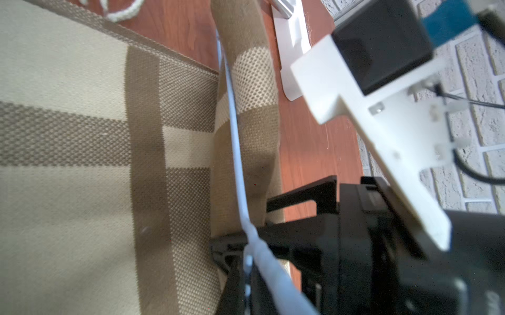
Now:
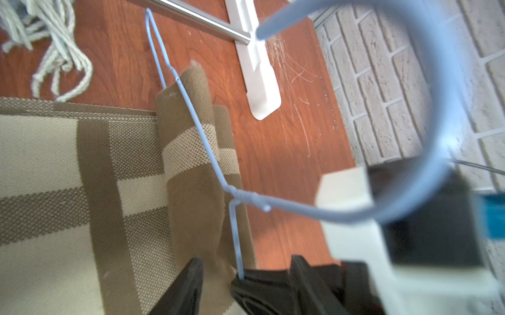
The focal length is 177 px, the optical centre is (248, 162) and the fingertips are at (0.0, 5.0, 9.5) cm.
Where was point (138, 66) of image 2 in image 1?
[185, 8]
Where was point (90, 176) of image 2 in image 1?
[136, 112]
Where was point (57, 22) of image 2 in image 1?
out of view
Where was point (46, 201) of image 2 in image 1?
[86, 127]
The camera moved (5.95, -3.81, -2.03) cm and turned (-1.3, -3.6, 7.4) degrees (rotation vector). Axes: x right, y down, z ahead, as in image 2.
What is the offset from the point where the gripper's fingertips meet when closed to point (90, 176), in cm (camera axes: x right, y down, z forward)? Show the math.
Same point in image 1: (136, 112)
Lens distortion: small
Corrected for the turn = (136, 112) rotated by (1.3, 3.6, -7.4) degrees = (145, 123)
Disparity in x = 145 − 90 = 55 px
Pixels from centre = 145 − 248 = -103 px
Depth = (focal length × move right − pixels from centre × move ahead) ÷ disparity = (177 × 5.95 − (-103) × (-2.03)) ÷ 55 = (1053.15 − 209.09) ÷ 55 = 844.06 ÷ 55 = 15.3 cm
Right of the camera = (x − centre x) × depth ÷ focal length = (90 − 248) × 15.3 ÷ 177 = -13.7 cm
Down from the camera = (y − centre y) × depth ÷ focal length = (176 − 162) × 15.3 ÷ 177 = 1.2 cm
Offset = (right, down, depth) − fingertips = (-13.7, 1.2, 15.3) − (0.0, 5.0, 9.5) = (-13.7, -3.8, 5.8) cm
Between the fingers? no
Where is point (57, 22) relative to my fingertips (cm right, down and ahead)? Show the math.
Same point in image 1: out of view, so can't triangulate
Depth by eye ≈ 15.0 cm
Right of the camera ≈ -16.1 cm
Down from the camera ≈ -11.2 cm
Offset = (right, down, depth) − fingertips = (-16.1, -11.2, 15.0) − (0.0, 5.0, 9.5) = (-16.1, -16.2, 5.5) cm
Between the fingers? no
